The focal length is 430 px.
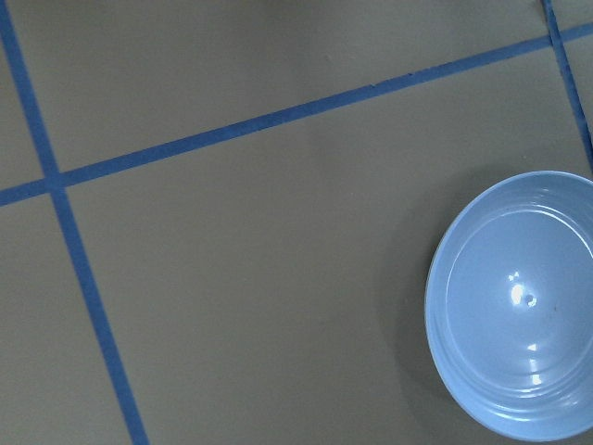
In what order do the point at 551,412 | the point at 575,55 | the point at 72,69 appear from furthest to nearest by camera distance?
the point at 575,55 > the point at 551,412 > the point at 72,69

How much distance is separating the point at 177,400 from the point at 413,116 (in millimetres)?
272

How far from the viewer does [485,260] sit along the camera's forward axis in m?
0.334

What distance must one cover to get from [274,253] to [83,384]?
15.7cm

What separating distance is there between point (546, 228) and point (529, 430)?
6.04 inches

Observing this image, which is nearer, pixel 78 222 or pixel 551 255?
pixel 78 222

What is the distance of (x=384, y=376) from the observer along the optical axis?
328 mm

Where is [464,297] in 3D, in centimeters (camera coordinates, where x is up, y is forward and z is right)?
(-5.6, 33.1, 12.9)

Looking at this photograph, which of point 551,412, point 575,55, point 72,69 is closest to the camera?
point 72,69

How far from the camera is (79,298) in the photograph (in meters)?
0.290

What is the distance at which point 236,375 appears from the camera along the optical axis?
1.012 ft

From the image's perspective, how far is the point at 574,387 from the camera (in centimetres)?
33.4

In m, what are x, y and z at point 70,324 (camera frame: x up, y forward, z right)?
(-0.068, 0.289, -0.152)

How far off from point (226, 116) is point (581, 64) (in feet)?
0.975

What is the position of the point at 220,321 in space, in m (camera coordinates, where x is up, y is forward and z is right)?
(-0.069, 0.307, -0.054)

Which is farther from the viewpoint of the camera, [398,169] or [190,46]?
[398,169]

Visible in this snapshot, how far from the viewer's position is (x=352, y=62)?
1.061 feet

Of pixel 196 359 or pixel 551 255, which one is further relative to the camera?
pixel 551 255

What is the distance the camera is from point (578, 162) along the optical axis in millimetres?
356

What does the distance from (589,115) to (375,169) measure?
0.636 feet

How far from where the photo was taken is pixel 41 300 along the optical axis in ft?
0.939

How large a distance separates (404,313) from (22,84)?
0.314 meters

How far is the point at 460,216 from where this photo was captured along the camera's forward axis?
1.042ft
